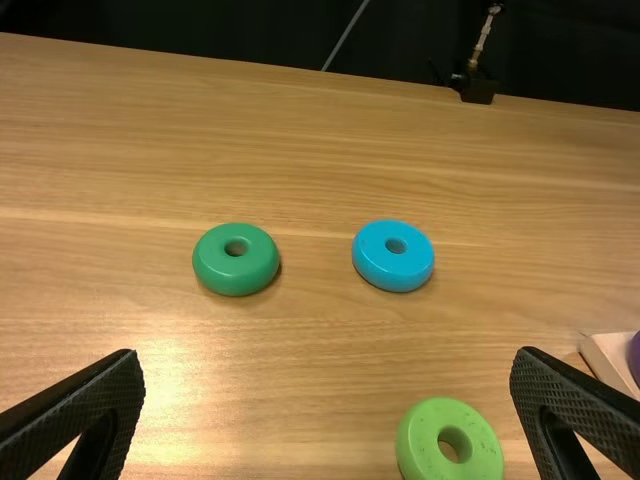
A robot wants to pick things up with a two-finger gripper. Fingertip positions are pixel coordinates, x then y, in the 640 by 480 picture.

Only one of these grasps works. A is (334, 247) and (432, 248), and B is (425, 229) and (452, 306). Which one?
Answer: A

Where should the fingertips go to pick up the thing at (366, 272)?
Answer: [[340, 242], [443, 280]]

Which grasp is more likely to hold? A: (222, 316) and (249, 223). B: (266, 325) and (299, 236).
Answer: A

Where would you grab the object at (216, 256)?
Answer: [[177, 266], [292, 263]]

